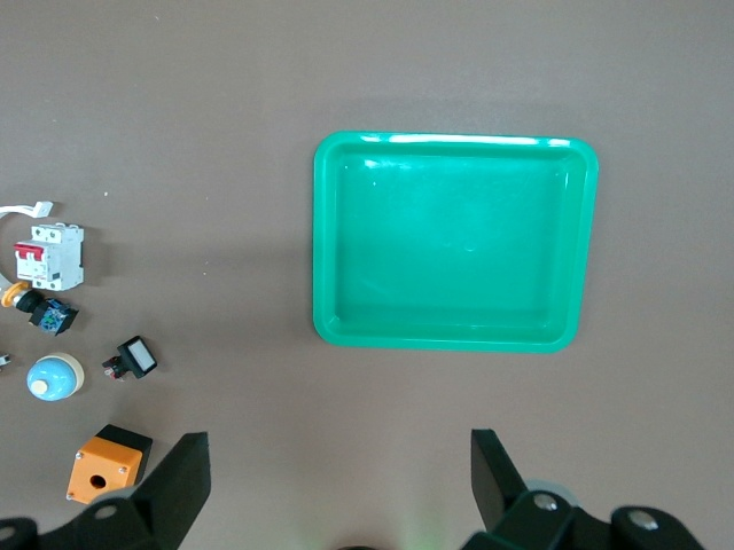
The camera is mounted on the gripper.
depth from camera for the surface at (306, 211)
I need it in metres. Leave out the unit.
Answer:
0.558
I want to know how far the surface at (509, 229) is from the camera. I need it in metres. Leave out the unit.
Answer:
0.555
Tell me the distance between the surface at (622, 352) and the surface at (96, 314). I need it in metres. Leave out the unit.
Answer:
0.706
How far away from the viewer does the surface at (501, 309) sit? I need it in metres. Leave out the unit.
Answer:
0.578
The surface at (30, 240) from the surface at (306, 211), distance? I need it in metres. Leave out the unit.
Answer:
0.332
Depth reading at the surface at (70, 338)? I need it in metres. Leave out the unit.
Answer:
0.606
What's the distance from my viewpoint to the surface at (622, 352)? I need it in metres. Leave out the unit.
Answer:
0.584
